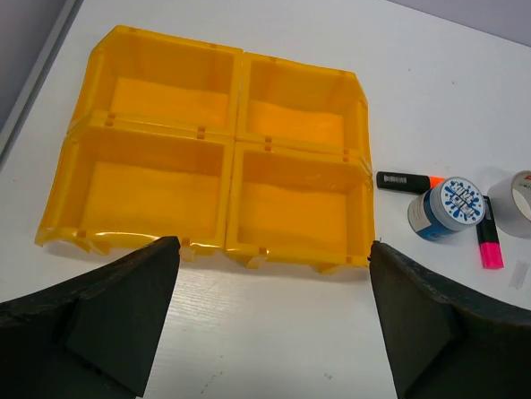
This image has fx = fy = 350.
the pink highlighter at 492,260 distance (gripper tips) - 426 millimetres
